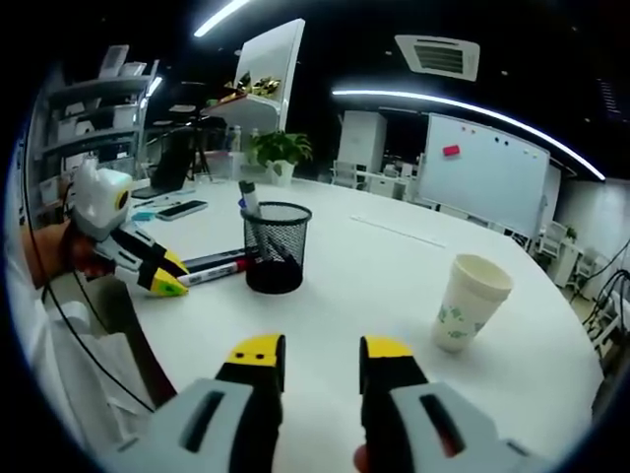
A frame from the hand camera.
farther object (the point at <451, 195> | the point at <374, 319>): point at <451, 195>
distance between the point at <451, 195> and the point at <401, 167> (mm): 4842
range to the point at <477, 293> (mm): 141
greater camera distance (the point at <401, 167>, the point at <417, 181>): point at <401, 167>
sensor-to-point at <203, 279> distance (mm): 239
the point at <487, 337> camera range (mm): 186
